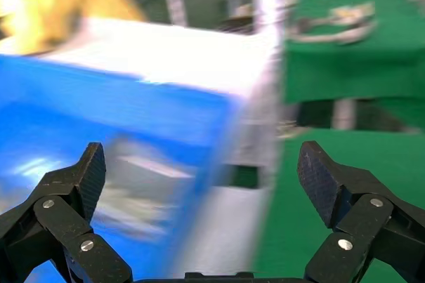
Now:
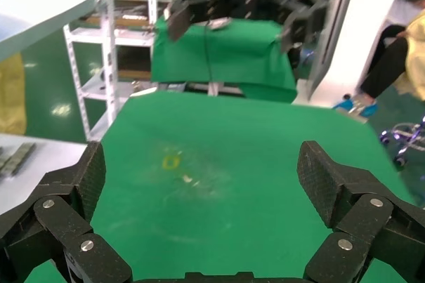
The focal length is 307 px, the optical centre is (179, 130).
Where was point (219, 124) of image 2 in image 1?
[400, 174]
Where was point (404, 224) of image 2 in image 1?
on the gripper
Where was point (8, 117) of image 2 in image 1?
hidden
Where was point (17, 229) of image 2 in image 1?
on the gripper
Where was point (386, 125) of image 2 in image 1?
out of view
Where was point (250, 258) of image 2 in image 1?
out of view
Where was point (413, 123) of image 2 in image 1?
out of view
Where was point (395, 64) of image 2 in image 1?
out of view
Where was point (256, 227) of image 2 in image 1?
out of view
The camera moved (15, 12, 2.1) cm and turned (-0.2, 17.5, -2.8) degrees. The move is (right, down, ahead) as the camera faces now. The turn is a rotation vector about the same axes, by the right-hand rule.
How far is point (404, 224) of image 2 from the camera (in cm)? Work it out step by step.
Match in image 1: it moves with the camera, so can't triangulate
Depth ≈ 10.1 cm
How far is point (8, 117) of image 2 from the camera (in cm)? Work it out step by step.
Match in image 1: hidden, so can't triangulate
Depth ≈ 83.2 cm
